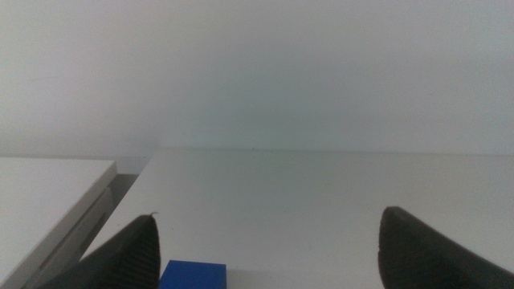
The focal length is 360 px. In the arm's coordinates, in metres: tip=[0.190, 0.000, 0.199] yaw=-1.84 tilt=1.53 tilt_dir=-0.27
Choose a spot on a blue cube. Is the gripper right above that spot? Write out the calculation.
Blue cube: at (186, 275)
Going straight down, the gripper lands: below the image
Gap right in the image ~ -0.060 m
Gap up in the image ~ 0.134 m
Image right, in the arm's axes = (cos(yaw), sin(yaw)) = (cos(-1.84), sin(-1.84)) = (-0.266, -0.964)
Image up, in the arm's axes = (-sin(yaw), cos(yaw)) = (0.964, -0.266)
Move = gap right * image right + gap up * image up = -0.060 * (-0.266, -0.964) + 0.134 * (0.964, -0.266) = (0.145, 0.022) m
Goal = tip + move = (0.190, 0.000) + (0.145, 0.022) = (0.335, 0.022) m
Distance to move = sqrt(0.145**2 + 0.022**2) = 0.147 m
Lined up (within 0.02 m)? 0.147 >= 0.02, so no
